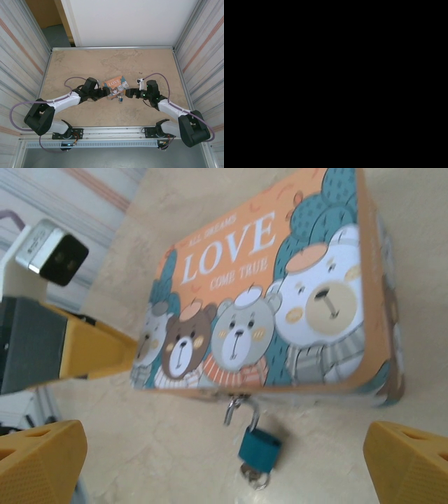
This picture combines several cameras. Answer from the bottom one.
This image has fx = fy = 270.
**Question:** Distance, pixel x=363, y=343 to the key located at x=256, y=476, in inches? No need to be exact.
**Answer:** Best guess: 5 in.

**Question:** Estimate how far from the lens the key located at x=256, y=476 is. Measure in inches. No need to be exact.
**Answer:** About 7 in.

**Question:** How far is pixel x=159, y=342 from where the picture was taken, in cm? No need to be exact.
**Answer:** 20 cm, roughly.

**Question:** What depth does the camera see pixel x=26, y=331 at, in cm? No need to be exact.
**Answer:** Estimated at 16 cm.

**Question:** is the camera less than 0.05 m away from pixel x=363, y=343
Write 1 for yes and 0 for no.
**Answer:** 0

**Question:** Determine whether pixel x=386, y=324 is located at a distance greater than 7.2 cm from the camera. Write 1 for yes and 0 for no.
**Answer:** 1

